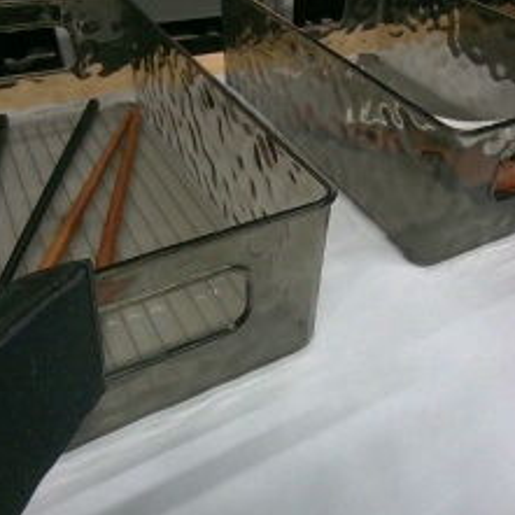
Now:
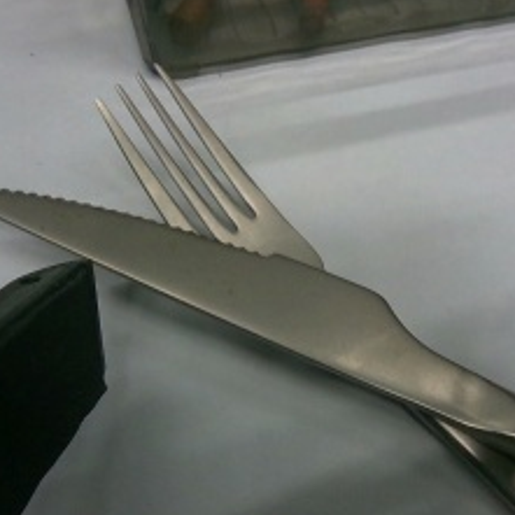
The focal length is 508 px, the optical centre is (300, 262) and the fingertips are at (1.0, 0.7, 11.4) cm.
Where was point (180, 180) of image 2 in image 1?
out of view
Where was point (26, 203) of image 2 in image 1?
out of view
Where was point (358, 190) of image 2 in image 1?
out of view
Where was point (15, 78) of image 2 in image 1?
out of view
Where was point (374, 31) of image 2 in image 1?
[132, 414]
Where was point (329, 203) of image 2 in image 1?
out of view
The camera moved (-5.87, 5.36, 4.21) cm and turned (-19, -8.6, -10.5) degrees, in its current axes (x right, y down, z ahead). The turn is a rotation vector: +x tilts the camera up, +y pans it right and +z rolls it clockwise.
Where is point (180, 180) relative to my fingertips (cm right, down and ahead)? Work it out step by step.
In image 1: out of view, so can't triangulate
Depth ≈ 13.3 cm
Right of the camera = (x - centre x) * depth / focal length = (180 - 300) * 13.3 / 508 = -3.1 cm
Down from the camera = (y - centre y) * depth / focal length = (180 - 262) * 13.3 / 508 = -2.1 cm
Offset = (right, down, depth) - fingertips = (-3.1, -2.1, 13.3) - (1.0, 0.7, 11.4) = (-4.1, -2.8, 1.9) cm
Between the fingers? no
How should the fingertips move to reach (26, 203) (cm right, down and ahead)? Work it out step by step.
In image 1: out of view, so can't triangulate
Depth ≈ 10.9 cm
Right of the camera = (x - centre x) * depth / focal length = (26 - 300) * 10.9 / 508 = -5.9 cm
Down from the camera = (y - centre y) * depth / focal length = (203 - 262) * 10.9 / 508 = -1.3 cm
Offset = (right, down, depth) - fingertips = (-5.9, -1.3, 10.9) - (1.0, 0.7, 11.4) = (-6.9, -2.0, -0.5) cm
Between the fingers? no
